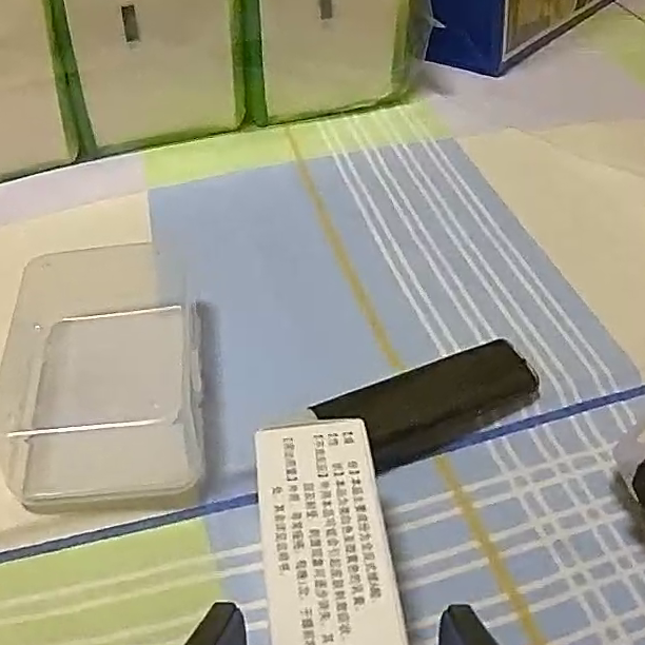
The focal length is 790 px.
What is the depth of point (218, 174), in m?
0.33
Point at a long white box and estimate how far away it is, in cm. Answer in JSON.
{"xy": [352, 636], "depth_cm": 14.3}
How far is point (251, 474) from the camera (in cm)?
22.1
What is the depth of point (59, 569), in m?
0.20
